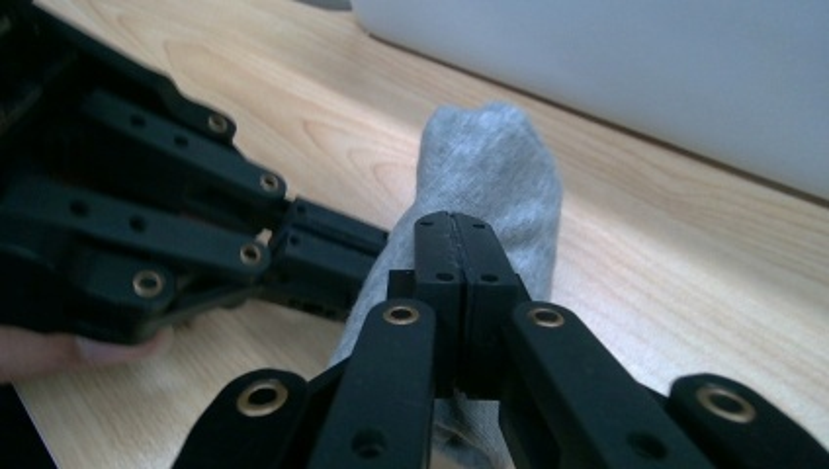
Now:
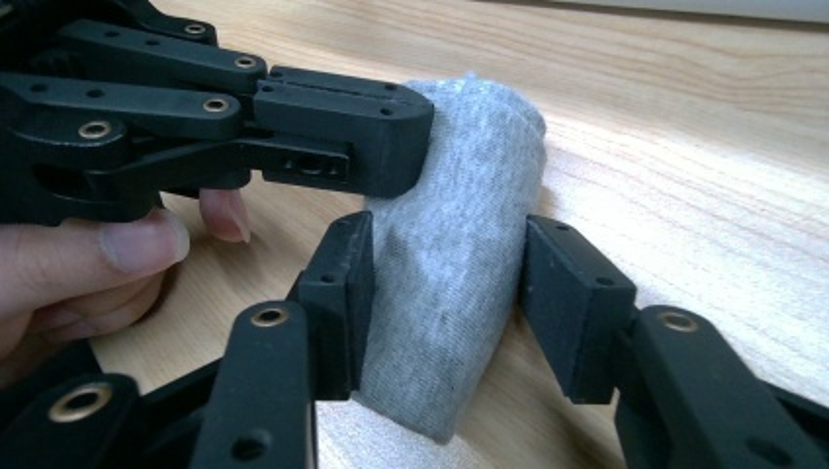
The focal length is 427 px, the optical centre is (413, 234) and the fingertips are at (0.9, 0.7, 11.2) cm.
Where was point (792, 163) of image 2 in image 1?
[706, 266]
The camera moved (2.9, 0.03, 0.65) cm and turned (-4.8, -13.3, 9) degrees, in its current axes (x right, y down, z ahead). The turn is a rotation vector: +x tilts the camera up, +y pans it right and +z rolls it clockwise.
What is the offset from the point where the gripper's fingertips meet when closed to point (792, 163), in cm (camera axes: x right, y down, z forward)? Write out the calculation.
In image 1: (706, 266)
Lens distortion: small
With the camera's turn undone = (706, 266) rotated by (4.8, 13.3, -9) degrees = (883, 168)
Disparity in x = 883 - 792 = 91 px
Pixels from centre = 883 - 413 = 470 px
Depth = (focal length * move right - pixels from centre * move ahead) / disparity = (427 * 2.9 - 470 * 0.65) / 91 = (1238.3 - 305.5) / 91 = 932.8 / 91 = 10.3 cm
Right of the camera: about 9.3 cm
Down from the camera: about -1.7 cm
From the fingertips = (right, down, depth) - fingertips = (9.3, -1.7, 10.3) - (0.9, 0.7, 11.2) = (8.4, -2.4, -0.9) cm
Is that point where the fingertips would close? no
